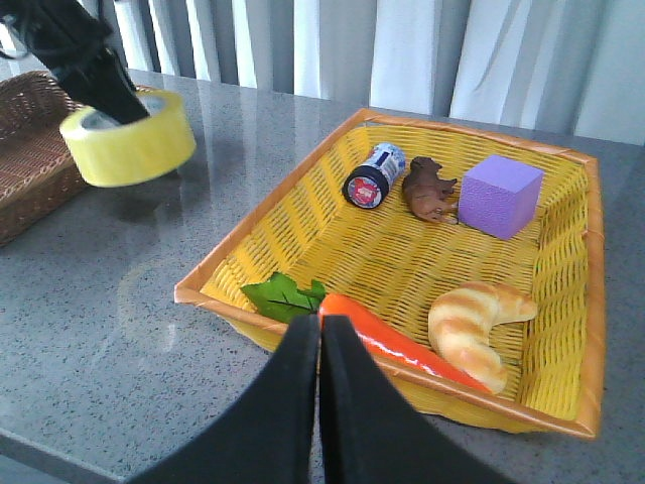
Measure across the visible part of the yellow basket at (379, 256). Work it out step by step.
True size ≈ 29.1 cm
Opposite edges: (233, 230), (604, 302)
Apparent size = √((604 − 233)² + (302 − 230)²) = 378 px
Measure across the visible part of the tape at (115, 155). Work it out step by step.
True size ≈ 11.7 cm
Opposite edges: (74, 157), (187, 121)
Apparent size = √((187 − 74)² + (157 − 121)²) = 119 px
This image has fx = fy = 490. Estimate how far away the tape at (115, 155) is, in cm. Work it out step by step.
Depth = focal length × true size / apparent size = 490 × 11.7 / 119 = 48.2 cm
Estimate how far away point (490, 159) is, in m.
0.548
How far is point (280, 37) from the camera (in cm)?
85.9
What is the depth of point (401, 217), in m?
0.564
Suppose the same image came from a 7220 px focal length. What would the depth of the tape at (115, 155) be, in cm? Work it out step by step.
Depth = focal length × true size / apparent size = 7220 × 11.7 / 119 = 709.9 cm
